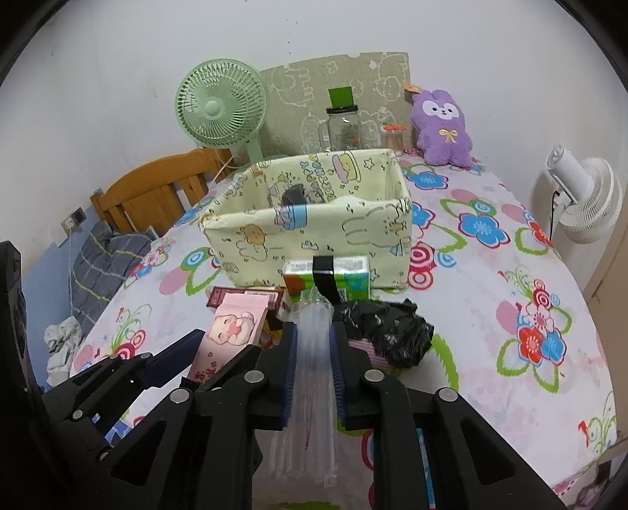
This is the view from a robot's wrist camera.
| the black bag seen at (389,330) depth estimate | 0.168 meters |
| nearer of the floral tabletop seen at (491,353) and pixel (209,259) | the floral tabletop seen at (491,353) |
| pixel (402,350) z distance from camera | 0.160 meters |
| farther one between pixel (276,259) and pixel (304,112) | pixel (304,112) |
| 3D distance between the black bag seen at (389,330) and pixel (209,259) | 0.282 meters |
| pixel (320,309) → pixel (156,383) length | 0.112 meters |
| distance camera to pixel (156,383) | 0.109 meters |
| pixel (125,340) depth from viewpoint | 0.247 meters |
